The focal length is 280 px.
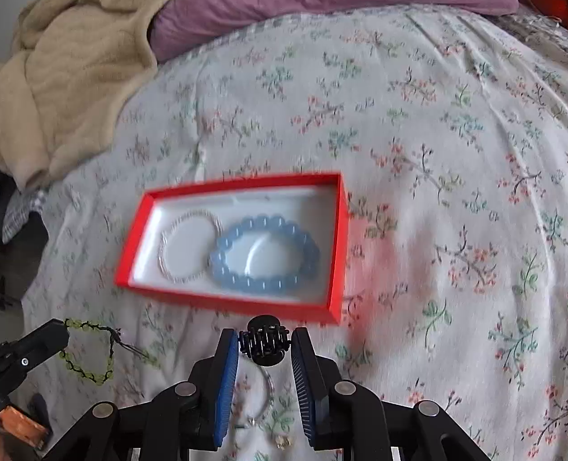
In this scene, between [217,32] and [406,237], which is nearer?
[406,237]

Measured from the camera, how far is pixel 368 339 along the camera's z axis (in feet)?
0.56

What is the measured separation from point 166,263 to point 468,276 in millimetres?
240

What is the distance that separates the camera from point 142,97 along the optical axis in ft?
1.34

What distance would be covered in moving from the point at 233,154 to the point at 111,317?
22.7cm

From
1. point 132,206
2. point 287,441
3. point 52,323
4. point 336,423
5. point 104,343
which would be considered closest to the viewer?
point 336,423

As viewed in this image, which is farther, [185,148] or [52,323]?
[185,148]

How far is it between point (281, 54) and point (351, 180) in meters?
0.21

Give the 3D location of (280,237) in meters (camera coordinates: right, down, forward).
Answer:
(-0.002, 0.005, 0.198)

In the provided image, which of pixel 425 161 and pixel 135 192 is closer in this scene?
pixel 425 161

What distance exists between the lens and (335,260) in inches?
6.15

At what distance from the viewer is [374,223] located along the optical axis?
8.46 inches

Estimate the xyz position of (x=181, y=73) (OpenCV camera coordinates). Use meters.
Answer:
(-0.160, -0.264, 0.383)

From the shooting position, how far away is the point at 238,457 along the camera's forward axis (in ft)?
0.50

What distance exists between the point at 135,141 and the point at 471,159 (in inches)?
17.10

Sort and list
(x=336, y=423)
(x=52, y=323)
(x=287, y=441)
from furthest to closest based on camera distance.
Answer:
(x=287, y=441)
(x=52, y=323)
(x=336, y=423)

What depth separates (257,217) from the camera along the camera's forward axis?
0.20 meters

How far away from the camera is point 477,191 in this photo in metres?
0.19

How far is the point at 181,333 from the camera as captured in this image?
222 millimetres

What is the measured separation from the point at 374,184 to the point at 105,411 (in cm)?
23.4

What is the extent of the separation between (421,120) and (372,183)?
9.4 cm

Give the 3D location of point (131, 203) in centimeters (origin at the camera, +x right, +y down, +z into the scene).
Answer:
(-19.5, -4.0, 32.1)

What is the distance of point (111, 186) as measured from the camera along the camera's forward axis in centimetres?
38.2
